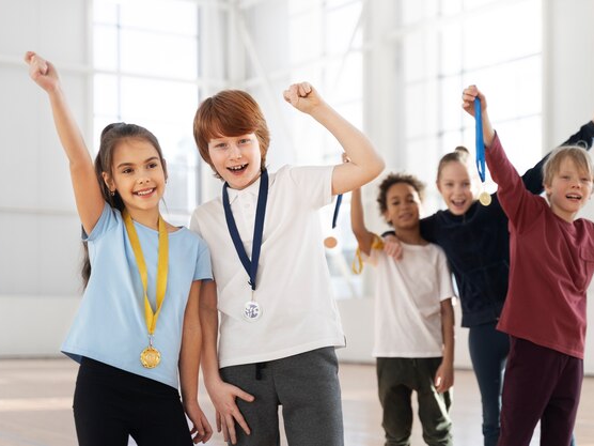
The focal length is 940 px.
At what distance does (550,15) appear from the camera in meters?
9.49

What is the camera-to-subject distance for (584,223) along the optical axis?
9.64 ft

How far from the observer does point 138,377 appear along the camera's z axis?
2.18 meters

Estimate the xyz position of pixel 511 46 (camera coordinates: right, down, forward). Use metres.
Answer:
(2.31, -1.90, 10.10)

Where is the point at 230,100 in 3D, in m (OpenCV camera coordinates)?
(-0.16, -0.30, 2.30)

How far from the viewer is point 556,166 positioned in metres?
2.90

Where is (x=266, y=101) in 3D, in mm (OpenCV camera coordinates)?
(-458, -1830, 14081)

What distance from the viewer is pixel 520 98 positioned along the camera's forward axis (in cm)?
999

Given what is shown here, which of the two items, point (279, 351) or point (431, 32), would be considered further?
point (431, 32)

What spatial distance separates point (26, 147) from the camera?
1331 centimetres

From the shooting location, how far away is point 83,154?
2.19 meters

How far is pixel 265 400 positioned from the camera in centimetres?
225

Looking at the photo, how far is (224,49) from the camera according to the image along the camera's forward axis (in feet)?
49.6

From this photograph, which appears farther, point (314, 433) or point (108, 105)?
point (108, 105)

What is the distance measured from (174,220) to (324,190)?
40.0 feet

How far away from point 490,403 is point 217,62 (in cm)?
1229

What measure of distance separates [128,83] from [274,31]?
235cm

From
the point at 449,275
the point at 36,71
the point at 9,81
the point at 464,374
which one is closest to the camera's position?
the point at 36,71

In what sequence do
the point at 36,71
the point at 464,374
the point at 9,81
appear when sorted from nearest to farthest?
the point at 36,71 → the point at 464,374 → the point at 9,81

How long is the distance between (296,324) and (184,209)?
12508mm

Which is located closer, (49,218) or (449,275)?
(449,275)

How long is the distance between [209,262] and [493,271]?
1.41m

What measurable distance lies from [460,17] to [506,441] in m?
8.47
